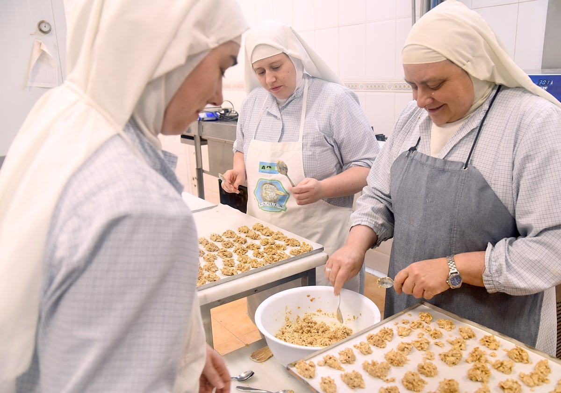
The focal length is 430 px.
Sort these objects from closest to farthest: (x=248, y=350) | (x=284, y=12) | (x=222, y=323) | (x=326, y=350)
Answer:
1. (x=326, y=350)
2. (x=248, y=350)
3. (x=222, y=323)
4. (x=284, y=12)

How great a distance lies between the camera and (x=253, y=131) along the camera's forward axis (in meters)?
2.27

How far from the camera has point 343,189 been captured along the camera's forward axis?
2.05 metres

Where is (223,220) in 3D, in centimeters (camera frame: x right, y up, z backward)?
(-29, -12, -217)

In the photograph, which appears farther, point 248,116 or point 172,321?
point 248,116

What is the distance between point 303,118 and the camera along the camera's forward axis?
2.13m

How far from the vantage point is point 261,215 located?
2.27 metres

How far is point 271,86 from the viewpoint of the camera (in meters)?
2.12

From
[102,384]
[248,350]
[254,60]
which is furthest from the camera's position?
[254,60]

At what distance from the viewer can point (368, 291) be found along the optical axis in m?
3.51

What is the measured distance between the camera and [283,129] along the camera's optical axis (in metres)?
2.17

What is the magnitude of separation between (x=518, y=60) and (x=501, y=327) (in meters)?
1.70

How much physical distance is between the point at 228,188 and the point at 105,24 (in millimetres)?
1743

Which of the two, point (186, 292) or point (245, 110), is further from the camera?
point (245, 110)

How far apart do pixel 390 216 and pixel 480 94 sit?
0.53 meters

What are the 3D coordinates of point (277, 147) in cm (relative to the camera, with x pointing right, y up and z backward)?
(-1, 25, -215)

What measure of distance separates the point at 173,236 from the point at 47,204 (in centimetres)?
18

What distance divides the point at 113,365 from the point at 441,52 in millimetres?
1147

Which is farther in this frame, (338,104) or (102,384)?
(338,104)

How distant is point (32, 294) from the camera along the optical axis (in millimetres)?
629

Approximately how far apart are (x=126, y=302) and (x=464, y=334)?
3.04 ft

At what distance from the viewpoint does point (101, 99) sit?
2.21 ft

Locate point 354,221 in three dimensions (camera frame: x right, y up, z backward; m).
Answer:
(0.27, -0.09, -1.61)
